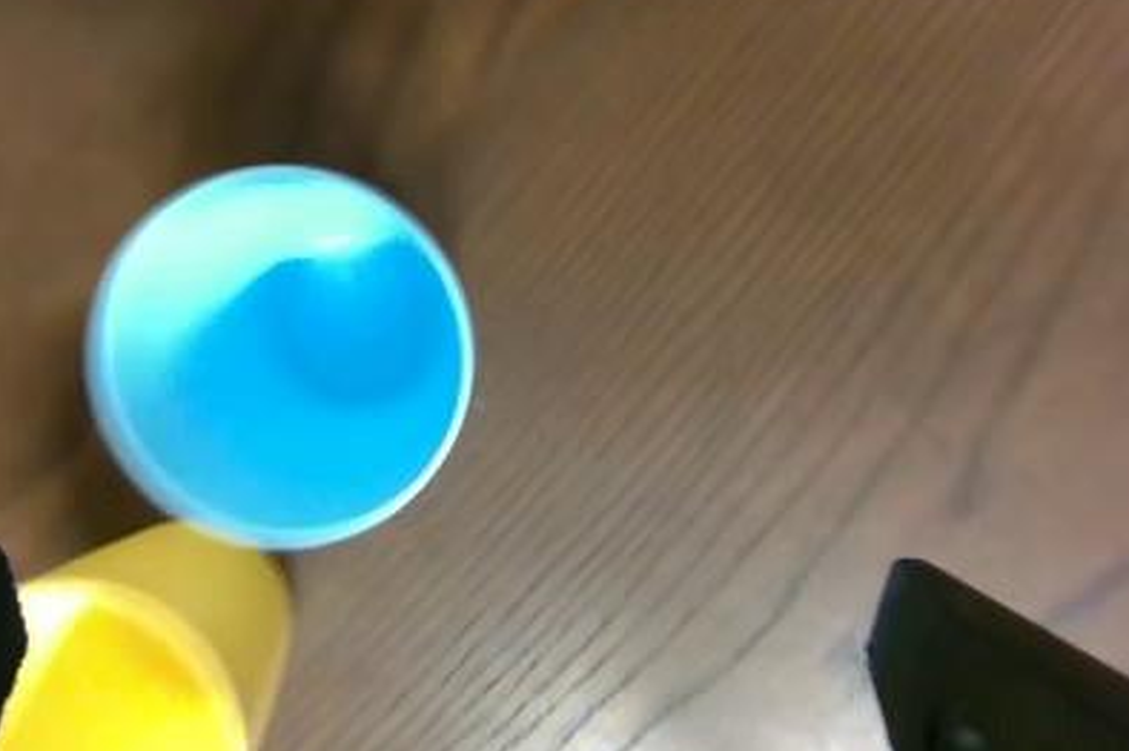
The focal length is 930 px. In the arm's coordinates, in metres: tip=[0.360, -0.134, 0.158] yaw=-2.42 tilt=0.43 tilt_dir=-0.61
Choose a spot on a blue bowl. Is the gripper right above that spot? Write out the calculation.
Blue bowl: at (279, 339)
Where the gripper would land: (500, 407)
Offset right in the picture ≈ -0.062 m
Offset up in the picture ≈ 0.019 m
Picture right, in the arm's axes = (cos(yaw), sin(yaw)) = (cos(-2.42), sin(-2.42)) = (-0.751, -0.661)
Picture up, in the arm's axes = (-sin(yaw), cos(yaw)) = (0.661, -0.751)
Move = offset right * picture right + offset up * picture up = -0.062 * (-0.751, -0.661) + 0.019 * (0.661, -0.751) = (0.059, 0.027) m
Target = tip + move = (0.360, -0.134) + (0.059, 0.027) = (0.419, -0.107) m
Length of the move = sqrt(0.059^2 + 0.027^2) = 0.065 m
Lined up (within 0.02 m)? 0.065 >= 0.02, so no
